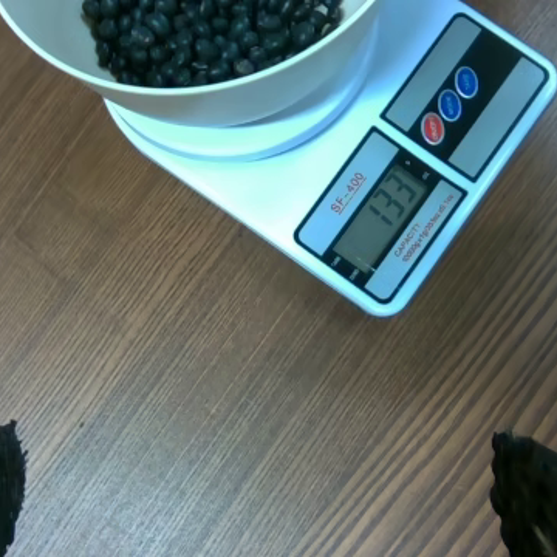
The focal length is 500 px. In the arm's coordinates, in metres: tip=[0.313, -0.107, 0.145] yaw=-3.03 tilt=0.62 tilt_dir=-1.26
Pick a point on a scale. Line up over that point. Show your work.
Scale: at (355, 177)
Going straight down, the gripper lands at: (312, 395)
Offset right in the picture ≈ 0.023 m
Offset up in the picture ≈ 0.104 m
Picture right, in the arm's axes = (cos(yaw), sin(yaw)) = (cos(-3.03), sin(-3.03)) = (-0.994, -0.111)
Picture up, in the arm's axes = (-sin(yaw), cos(yaw)) = (0.111, -0.994)
Move = offset right × picture right + offset up × picture up = 0.023 × (-0.994, -0.111) + 0.104 × (0.111, -0.994) = (-0.011, -0.106) m
Goal = tip + move = (0.313, -0.107) + (-0.011, -0.106) = (0.302, -0.213) m
Length of the move = √((-0.011)² + (-0.106)²) = 0.107 m
Lined up already (within 0.02 m)? 0.107 ≥ 0.02, so no
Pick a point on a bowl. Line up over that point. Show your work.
Bowl: at (228, 102)
Going straight down, the gripper lands at: (312, 395)
Offset right in the picture ≈ -0.024 m
Offset up in the picture ≈ 0.108 m
Picture right, in the arm's axes = (cos(yaw), sin(yaw)) = (cos(-3.03), sin(-3.03)) = (-0.994, -0.111)
Picture up, in the arm's axes = (-sin(yaw), cos(yaw)) = (0.111, -0.994)
Move = offset right × picture right + offset up × picture up = -0.024 × (-0.994, -0.111) + 0.108 × (0.111, -0.994) = (0.036, -0.105) m
Goal = tip + move = (0.313, -0.107) + (0.036, -0.105) = (0.349, -0.212) m
Length of the move = √(0.036² + (-0.105)²) = 0.111 m
Lined up already (within 0.02 m)? 0.111 ≥ 0.02, so no
